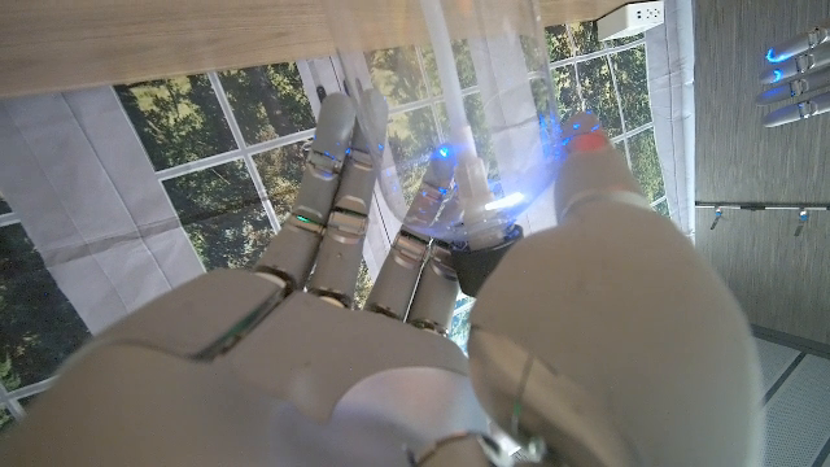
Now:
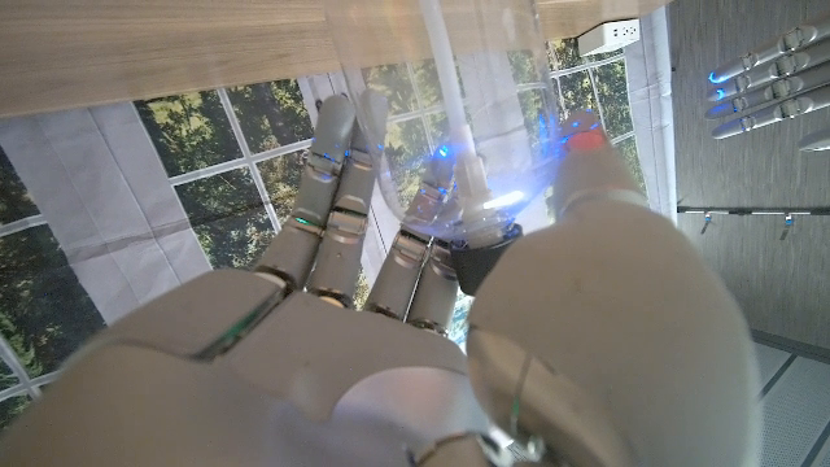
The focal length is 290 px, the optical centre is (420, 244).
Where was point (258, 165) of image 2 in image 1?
[254, 157]
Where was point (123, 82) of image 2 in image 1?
[100, 62]
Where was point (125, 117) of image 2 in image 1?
[104, 103]
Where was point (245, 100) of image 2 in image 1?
[239, 85]
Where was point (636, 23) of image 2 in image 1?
[660, 5]
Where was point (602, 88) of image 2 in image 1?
[621, 76]
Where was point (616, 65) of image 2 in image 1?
[636, 51]
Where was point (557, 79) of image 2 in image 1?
[574, 66]
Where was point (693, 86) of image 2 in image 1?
[707, 75]
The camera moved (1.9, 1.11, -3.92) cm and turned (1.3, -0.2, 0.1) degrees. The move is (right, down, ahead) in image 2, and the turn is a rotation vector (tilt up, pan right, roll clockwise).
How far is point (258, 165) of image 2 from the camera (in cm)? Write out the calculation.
Match in image 1: (254, 157)
Lens distortion: small
Without the rotation = (254, 157) rotated by (-1.3, 0.2, -0.1) degrees = (256, 165)
Parallax in x = 256 - 258 = -2 px, too small to triangulate
Depth ≈ 49.9 cm
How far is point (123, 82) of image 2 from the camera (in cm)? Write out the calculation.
Match in image 1: (100, 62)
Lens distortion: small, but non-square pixels can throw off triangulation
Depth ≈ 37.1 cm
